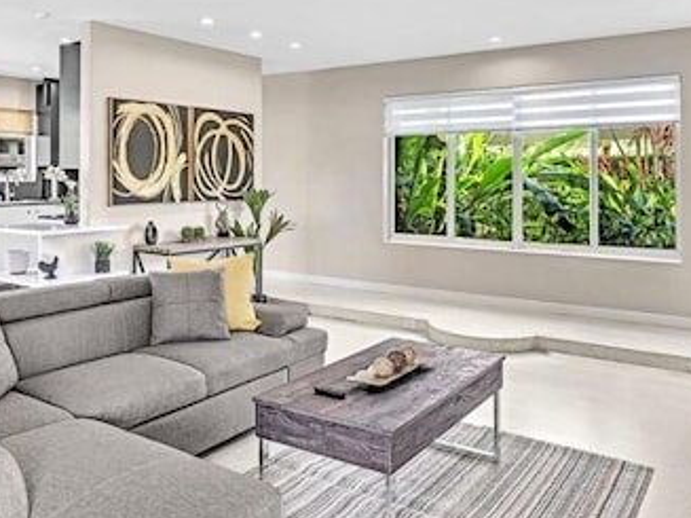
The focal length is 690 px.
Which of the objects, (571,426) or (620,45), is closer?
(571,426)

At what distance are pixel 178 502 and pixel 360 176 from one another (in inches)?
239

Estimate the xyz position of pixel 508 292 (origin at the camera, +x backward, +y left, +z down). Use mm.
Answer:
(-6985, -1568, 308)

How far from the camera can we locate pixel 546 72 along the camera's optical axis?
6548mm

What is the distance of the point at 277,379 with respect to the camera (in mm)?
3822

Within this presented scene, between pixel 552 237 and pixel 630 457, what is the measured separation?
11.2 feet

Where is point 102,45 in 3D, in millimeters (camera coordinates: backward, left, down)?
(-5256, 1962, -1722)

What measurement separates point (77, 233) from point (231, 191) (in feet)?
6.05

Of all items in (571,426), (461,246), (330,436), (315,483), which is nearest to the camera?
(330,436)

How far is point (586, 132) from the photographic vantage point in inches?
258

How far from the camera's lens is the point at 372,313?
255 inches

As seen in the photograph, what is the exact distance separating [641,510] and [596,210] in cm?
391

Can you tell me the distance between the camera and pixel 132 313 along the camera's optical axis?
12.2 feet

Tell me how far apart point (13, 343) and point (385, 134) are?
521 cm

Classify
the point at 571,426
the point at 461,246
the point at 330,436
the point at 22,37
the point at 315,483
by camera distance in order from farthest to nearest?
1. the point at 461,246
2. the point at 22,37
3. the point at 571,426
4. the point at 315,483
5. the point at 330,436

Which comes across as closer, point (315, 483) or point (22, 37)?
point (315, 483)

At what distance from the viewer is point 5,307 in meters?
3.16

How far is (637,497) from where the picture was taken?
3223 millimetres

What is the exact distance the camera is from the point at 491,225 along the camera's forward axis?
23.5 feet

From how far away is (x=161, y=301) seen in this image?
12.4 ft

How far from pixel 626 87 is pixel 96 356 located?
510 cm

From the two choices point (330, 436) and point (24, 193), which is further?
point (24, 193)

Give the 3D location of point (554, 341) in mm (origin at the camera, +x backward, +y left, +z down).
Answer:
(-5662, -1617, 626)
